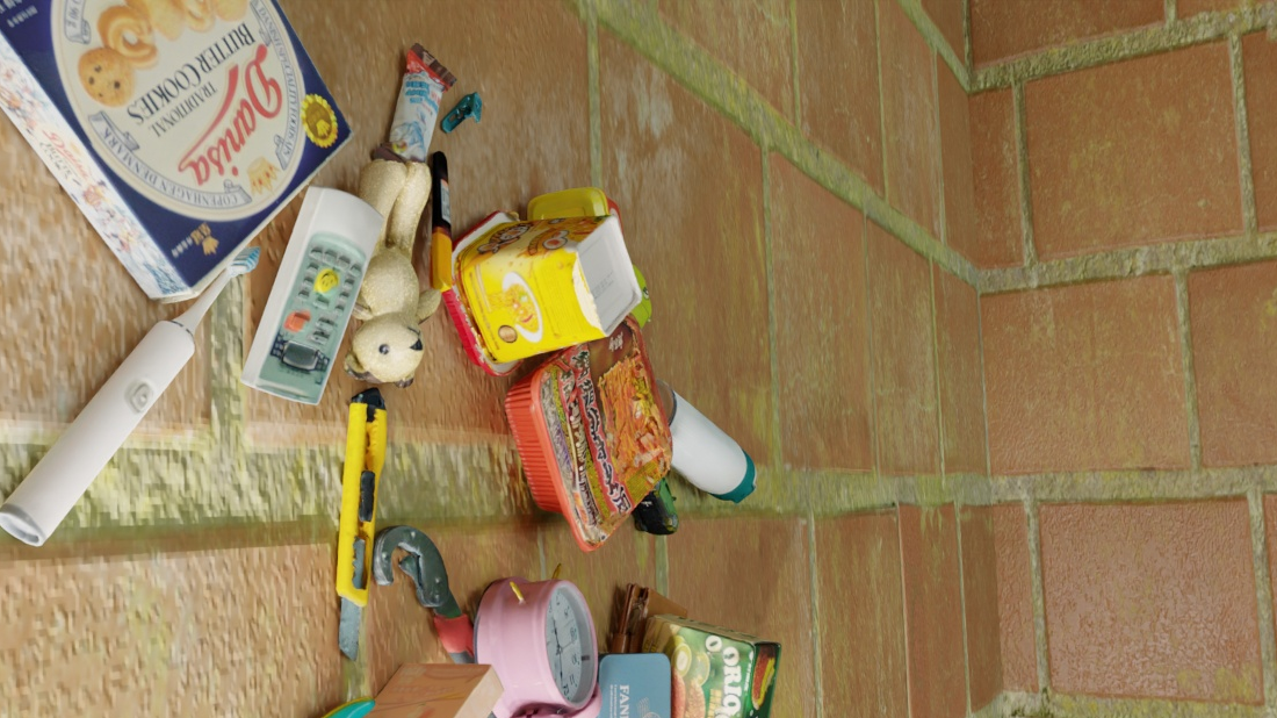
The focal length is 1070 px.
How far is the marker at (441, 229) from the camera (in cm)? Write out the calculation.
Edges: (441, 151), (441, 292)
True span parallel to the image plane ≈ 10.7 cm
Span in the image = 292 − 151 = 141 px
Depth = focal length × true span ÷ span in the image = 1070 × 10.7 ÷ 141 = 81.2 cm
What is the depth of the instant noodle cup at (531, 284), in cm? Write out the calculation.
Edges: (443, 292), (641, 292)
True span parallel to the image plane ≈ 15.7 cm
Span in the image = 641 − 443 = 198 px
Depth = focal length × true span ÷ span in the image = 1070 × 15.7 ÷ 198 = 84.8 cm
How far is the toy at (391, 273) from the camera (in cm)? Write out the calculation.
Edges: (407, 162), (387, 383)
True span parallel to the image plane ≈ 15.3 cm
Span in the image = √((407 − 387)² + (383 − 162)²) = 222 px
Depth = focal length × true span ÷ span in the image = 1070 × 15.3 ÷ 222 = 73.7 cm
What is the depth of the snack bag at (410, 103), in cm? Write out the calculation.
Edges: (424, 47), (387, 160)
True span parallel to the image plane ≈ 8.9 cm
Span in the image = √((424 − 387)² + (160 − 47)²) = 119 px
Depth = focal length × true span ÷ span in the image = 1070 × 8.9 ÷ 119 = 80.0 cm
